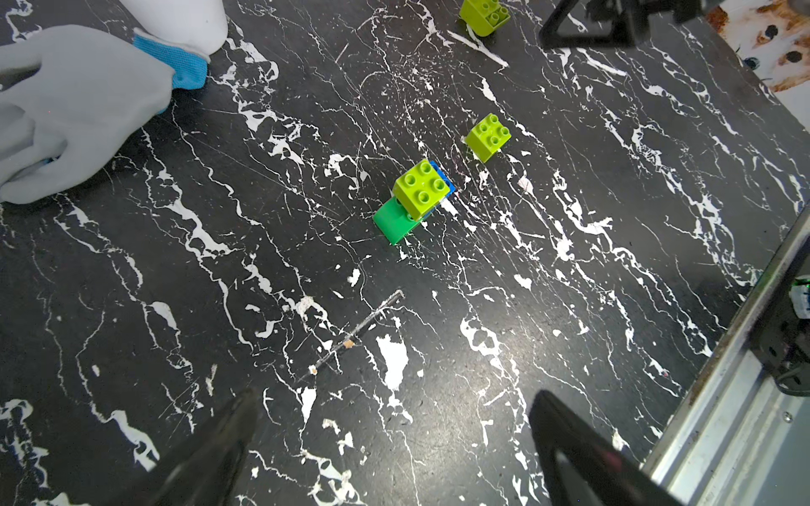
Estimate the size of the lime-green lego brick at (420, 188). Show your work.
Real span ≈ 3.6 cm
Opposite edges: (402, 204), (438, 174)
Span in pixels = √((438 − 402)² + (204 − 174)²) = 47 px
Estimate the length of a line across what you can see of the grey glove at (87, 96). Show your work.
Real span ≈ 11.3 cm
Opposite edges: (87, 28), (87, 178)
Span in pixels = 178 − 28 = 150 px
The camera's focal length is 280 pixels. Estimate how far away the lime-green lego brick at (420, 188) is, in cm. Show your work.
Distance from the camera = focal length × real span ÷ span in pixels = 280 × 3.6 ÷ 47 = 21.4 cm
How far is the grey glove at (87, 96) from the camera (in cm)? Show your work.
Distance from the camera = focal length × real span ÷ span in pixels = 280 × 11.3 ÷ 150 = 21.1 cm
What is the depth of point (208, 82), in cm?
26.6
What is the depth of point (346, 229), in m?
0.26
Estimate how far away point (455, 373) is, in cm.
24.8
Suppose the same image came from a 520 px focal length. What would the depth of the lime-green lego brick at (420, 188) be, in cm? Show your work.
Distance from the camera = focal length × real span ÷ span in pixels = 520 × 3.6 ÷ 47 = 39.8 cm
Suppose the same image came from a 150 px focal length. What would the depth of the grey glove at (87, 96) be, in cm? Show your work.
Distance from the camera = focal length × real span ÷ span in pixels = 150 × 11.3 ÷ 150 = 11.3 cm
